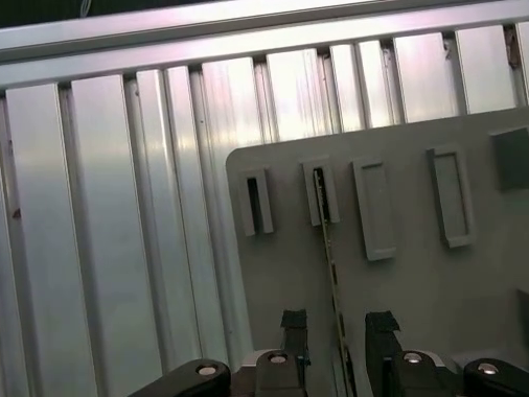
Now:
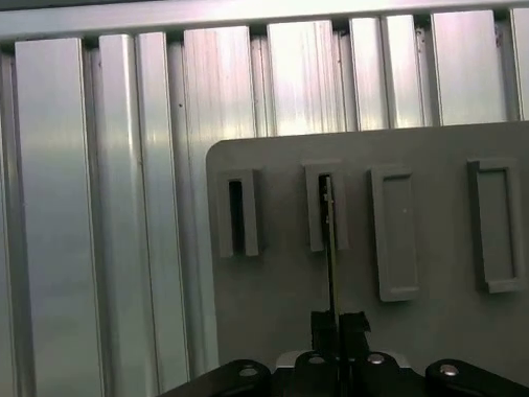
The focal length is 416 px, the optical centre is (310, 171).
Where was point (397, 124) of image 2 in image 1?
[372, 124]
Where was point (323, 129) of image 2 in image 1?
[315, 132]
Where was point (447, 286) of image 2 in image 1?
[418, 247]
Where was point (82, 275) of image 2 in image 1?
[135, 258]
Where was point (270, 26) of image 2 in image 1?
[268, 56]
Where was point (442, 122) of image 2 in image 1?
[407, 120]
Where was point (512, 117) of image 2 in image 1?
[461, 111]
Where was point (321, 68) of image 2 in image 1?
[310, 85]
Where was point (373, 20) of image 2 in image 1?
[348, 46]
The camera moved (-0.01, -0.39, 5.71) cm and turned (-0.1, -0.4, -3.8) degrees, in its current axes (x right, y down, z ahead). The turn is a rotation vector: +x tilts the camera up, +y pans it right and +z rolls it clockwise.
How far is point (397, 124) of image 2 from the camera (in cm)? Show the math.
In image 1: (372, 124)
Lens distortion: small
Without the rotation = (372, 124) rotated by (0.1, 0.4, 3.8) degrees = (378, 128)
Disparity in x = 378 − 397 = -19 px
Pixels from centre = 378 − 310 = 68 px
Depth = (focal length × move right − pixels from centre × move ahead) / disparity = (416 × (-0.01) − 68 × 5.71) / (-19) = (-4.16 − 388.28) / (-19) = -392.44 / (-19) = 20.7 cm
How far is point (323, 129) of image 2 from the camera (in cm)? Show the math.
In image 1: (315, 132)
Lens distortion: small
Without the rotation = (315, 132) rotated by (0.1, 0.4, 3.8) degrees = (321, 132)
Disparity in y = 132 − 129 = 3 px, too small to triangulate
Depth ≈ 19.7 cm
